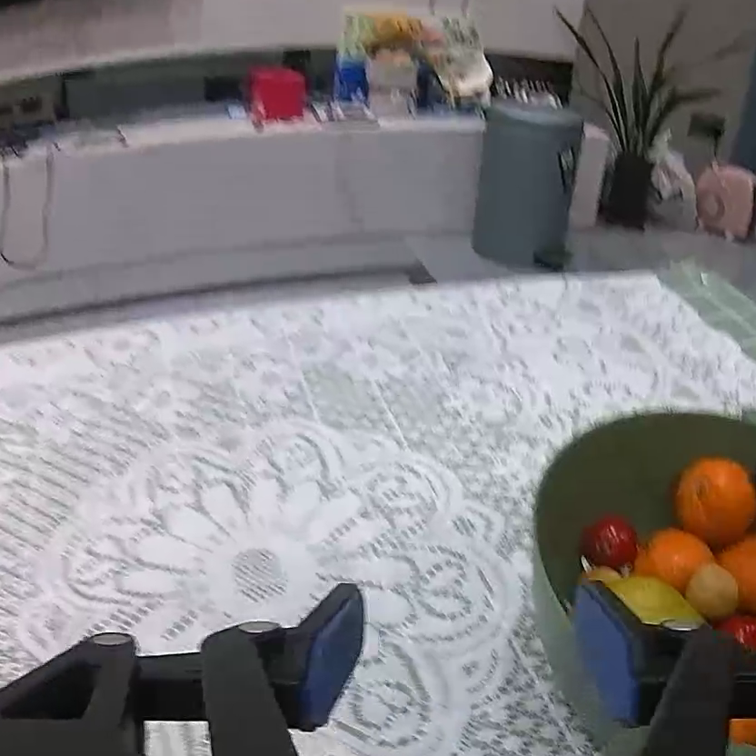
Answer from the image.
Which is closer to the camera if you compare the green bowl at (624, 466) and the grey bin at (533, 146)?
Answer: the green bowl
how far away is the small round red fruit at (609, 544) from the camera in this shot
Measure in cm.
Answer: 32.3 cm
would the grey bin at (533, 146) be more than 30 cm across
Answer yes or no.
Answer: no
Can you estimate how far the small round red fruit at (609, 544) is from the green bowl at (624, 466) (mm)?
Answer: 41 mm
